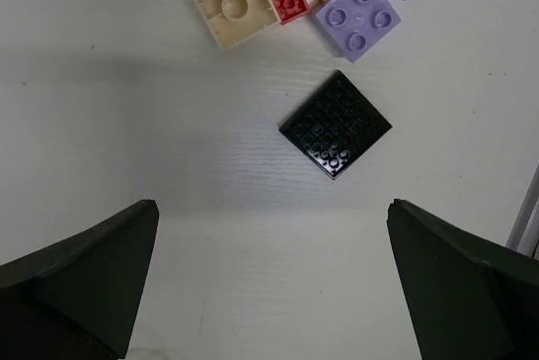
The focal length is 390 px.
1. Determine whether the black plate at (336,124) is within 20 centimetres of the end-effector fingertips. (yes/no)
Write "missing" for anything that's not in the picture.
Yes
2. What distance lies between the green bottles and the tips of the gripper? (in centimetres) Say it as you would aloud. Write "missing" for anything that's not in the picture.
missing
